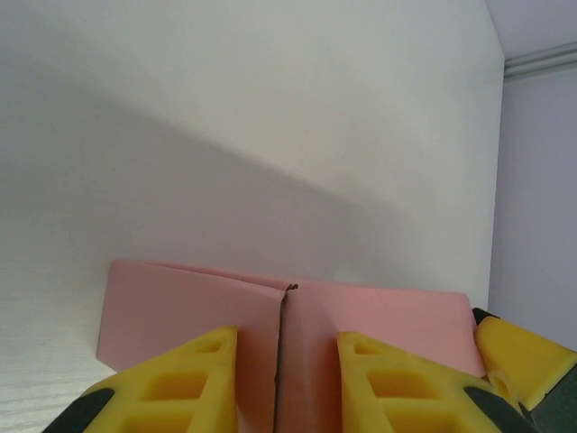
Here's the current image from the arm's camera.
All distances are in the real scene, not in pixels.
Point [512, 140] lies at a distance from point [100, 191] of about 78.3 cm.
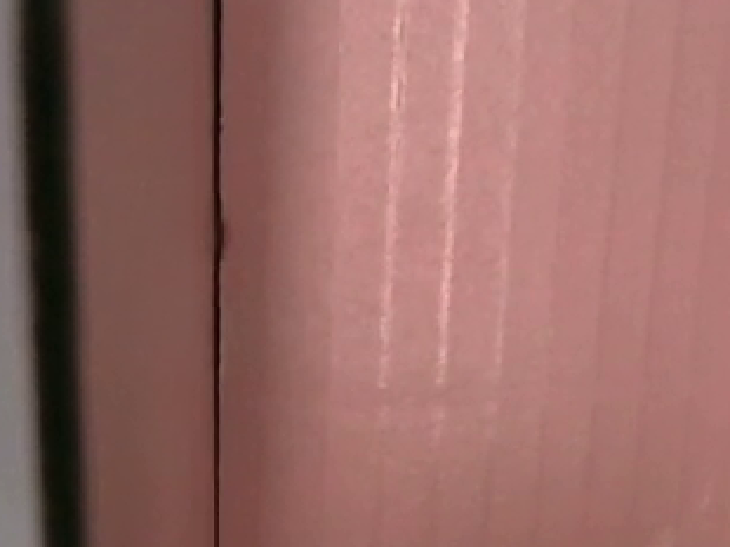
Point [636, 493] lies at a distance from point [618, 86] of about 2.9 cm.
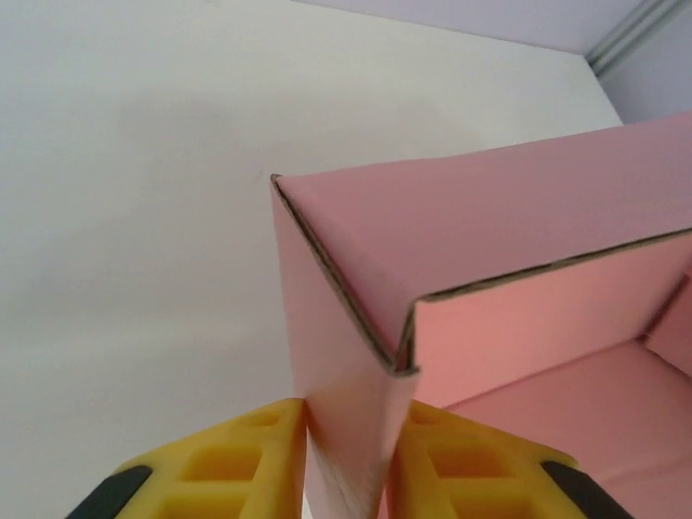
Point [111, 355] lies at a distance from point [354, 461] of about 22.3 cm.
